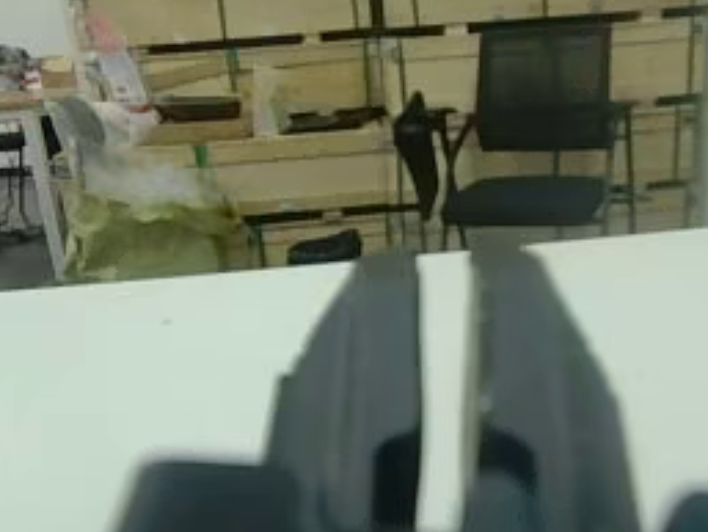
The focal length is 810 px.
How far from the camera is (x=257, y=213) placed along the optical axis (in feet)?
8.945

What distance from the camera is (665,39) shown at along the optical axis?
2661 mm

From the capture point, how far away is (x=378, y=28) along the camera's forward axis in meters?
2.734

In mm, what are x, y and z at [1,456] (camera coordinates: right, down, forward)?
(-164, 89, 393)

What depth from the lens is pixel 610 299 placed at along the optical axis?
51.0cm

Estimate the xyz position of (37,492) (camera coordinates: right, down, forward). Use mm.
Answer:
(-134, 97, 356)

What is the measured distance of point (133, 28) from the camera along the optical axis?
283.7 centimetres

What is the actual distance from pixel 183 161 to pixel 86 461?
233.9 cm

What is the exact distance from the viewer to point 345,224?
2730 mm

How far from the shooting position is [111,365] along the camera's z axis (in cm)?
49.9

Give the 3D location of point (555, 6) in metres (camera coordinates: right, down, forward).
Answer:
(0.658, -0.845, 2.673)

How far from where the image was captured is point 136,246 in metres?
2.304

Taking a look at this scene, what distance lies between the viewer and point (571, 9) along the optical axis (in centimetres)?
267.0

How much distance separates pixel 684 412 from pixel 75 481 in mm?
270
